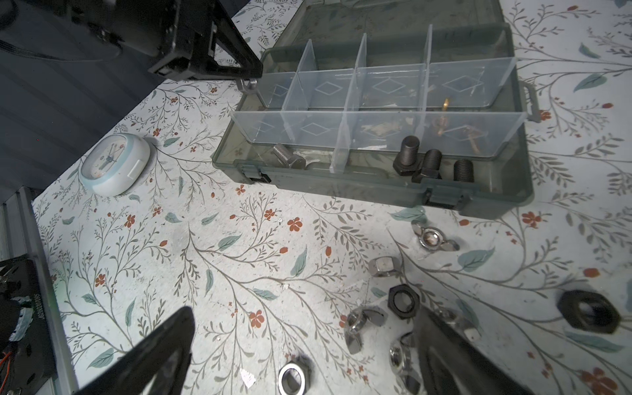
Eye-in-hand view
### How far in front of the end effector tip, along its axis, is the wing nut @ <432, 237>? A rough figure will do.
around 11 centimetres

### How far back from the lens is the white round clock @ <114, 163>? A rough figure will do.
around 33 centimetres

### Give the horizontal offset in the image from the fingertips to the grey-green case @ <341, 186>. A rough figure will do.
3 centimetres to the right

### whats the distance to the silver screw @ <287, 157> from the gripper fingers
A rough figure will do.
around 20 centimetres

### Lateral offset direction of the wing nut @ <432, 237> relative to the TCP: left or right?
right

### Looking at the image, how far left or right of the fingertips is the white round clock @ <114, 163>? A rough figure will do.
29 centimetres to the left

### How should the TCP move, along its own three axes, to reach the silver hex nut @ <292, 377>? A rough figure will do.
1 centimetre to the left, then 13 centimetres down, then 4 centimetres forward

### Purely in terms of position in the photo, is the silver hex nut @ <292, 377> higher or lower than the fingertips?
lower

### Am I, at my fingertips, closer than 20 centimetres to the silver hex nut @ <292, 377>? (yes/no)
yes

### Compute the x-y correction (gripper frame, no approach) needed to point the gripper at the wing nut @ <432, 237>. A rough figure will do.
12 centimetres to the right, then 4 centimetres down

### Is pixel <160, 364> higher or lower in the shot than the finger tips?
lower

